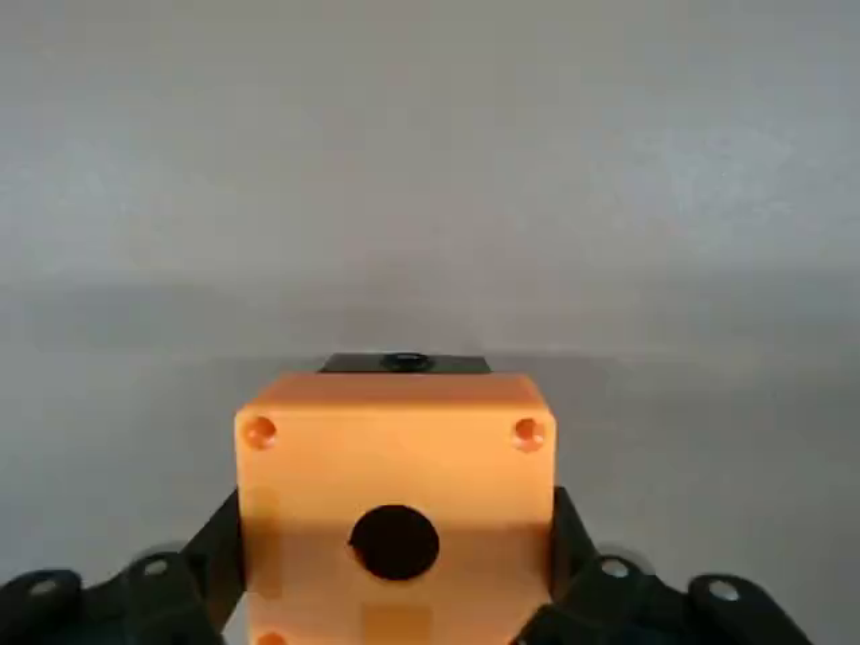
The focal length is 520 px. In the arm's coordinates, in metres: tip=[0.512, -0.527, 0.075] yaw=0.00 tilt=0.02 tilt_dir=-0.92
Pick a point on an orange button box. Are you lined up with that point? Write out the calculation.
Orange button box: at (395, 457)
Where the gripper would land: (404, 498)
Gap right in the image ~ 0.000 m
Gap up in the image ~ 0.025 m
Image right, in the arm's axes = (cos(yaw), sin(yaw)) = (cos(0.00), sin(0.00)) = (1.000, 0.000)
Image up, in the arm's axes = (-sin(yaw), cos(yaw)) = (0.000, 1.000)
Move = gap right * image right + gap up * image up = 0.000 * (1.000, 0.000) + 0.025 * (0.000, 1.000) = (0.000, 0.025) m
Target = tip + move = (0.512, -0.527) + (0.000, 0.025) = (0.512, -0.502) m
Length of the move = sqrt(0.000**2 + 0.025**2) = 0.025 m
Lined up (within 0.02 m)? 0.025 >= 0.02, so no
